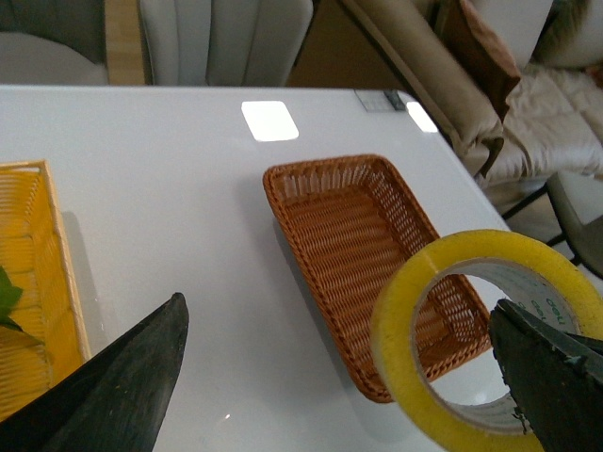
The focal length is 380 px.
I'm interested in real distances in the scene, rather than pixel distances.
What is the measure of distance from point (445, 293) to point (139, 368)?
544mm

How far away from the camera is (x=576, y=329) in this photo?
16.6 centimetres

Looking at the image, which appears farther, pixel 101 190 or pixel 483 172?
pixel 483 172

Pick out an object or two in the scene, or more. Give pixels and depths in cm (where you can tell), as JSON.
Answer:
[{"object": "empty brown basket", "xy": [349, 221], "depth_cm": 60.6}, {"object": "tape", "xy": [391, 340]}]

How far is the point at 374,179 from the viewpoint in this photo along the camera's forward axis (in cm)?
64.7

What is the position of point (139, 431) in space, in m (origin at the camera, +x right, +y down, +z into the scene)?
(-0.034, 0.042, 0.078)

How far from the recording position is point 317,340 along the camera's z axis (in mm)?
487

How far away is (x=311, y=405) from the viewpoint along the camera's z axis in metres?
0.44

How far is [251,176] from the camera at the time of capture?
61.4cm

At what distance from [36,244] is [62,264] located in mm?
74

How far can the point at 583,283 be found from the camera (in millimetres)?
171

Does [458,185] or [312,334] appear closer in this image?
[312,334]

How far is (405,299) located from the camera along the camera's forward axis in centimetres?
17.8

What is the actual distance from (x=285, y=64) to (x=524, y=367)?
3.859ft

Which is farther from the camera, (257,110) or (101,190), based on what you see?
(257,110)

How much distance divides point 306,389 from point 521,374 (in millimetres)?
397

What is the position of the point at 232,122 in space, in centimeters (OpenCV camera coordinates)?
(-12.4, -19.5, 67.7)

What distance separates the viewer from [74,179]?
0.51m
